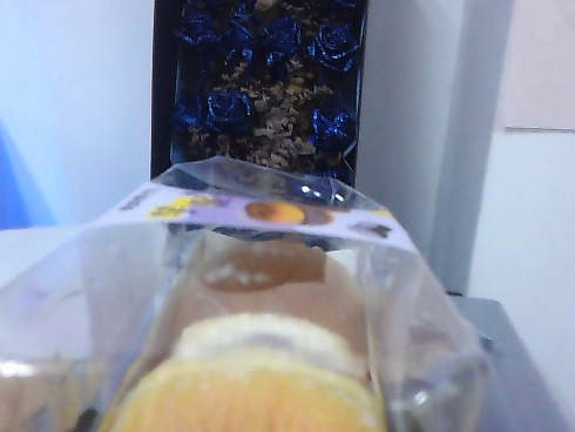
From the camera, how far is the spot at (x=248, y=120)? 0.565 meters
From the camera, how far is the spot at (x=410, y=49)? 0.623 meters
From the camera, how far is the spot at (x=438, y=173)? 0.664 meters
From the camera, how far is the spot at (x=343, y=159)? 0.560 meters
From the camera, how far is the spot at (x=210, y=15)? 0.561 meters
